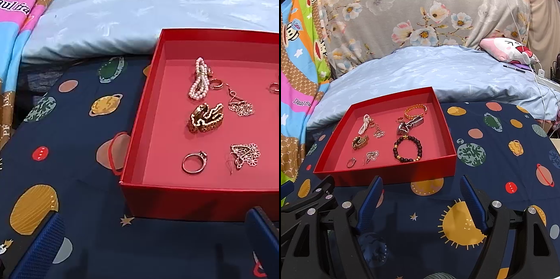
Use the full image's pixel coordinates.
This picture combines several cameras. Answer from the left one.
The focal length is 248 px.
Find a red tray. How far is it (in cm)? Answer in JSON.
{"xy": [265, 201], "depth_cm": 14.4}
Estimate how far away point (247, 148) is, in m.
0.218
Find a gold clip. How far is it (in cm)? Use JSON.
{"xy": [206, 118], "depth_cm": 23.6}
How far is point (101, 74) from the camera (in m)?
0.338
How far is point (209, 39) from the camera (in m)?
0.305
